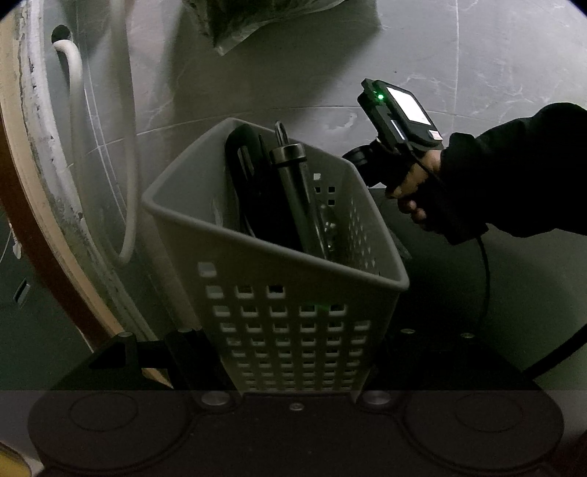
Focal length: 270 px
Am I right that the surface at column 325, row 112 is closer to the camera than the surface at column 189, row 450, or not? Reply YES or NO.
NO
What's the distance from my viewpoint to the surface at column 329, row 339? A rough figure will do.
I'd say 98 mm.
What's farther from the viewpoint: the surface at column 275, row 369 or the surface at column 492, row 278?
The surface at column 492, row 278.
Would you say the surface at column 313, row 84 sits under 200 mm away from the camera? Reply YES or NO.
NO
